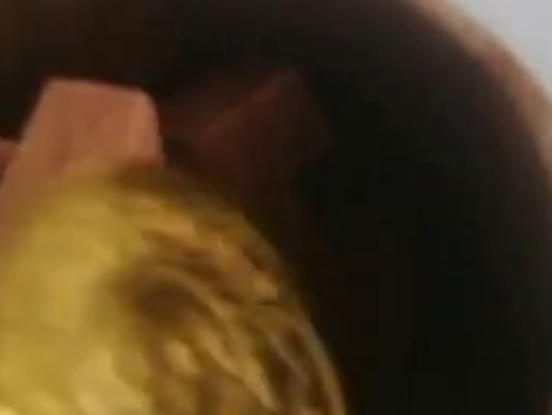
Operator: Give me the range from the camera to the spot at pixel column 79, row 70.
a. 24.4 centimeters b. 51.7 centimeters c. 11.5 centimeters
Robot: c
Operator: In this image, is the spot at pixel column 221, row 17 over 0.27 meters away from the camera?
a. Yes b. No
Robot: b
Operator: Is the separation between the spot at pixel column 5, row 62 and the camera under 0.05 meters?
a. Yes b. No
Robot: b
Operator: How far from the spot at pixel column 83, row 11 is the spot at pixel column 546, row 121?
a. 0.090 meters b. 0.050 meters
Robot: b
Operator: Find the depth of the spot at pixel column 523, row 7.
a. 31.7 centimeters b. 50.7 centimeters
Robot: b
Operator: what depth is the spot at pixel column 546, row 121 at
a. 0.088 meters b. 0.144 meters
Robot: a
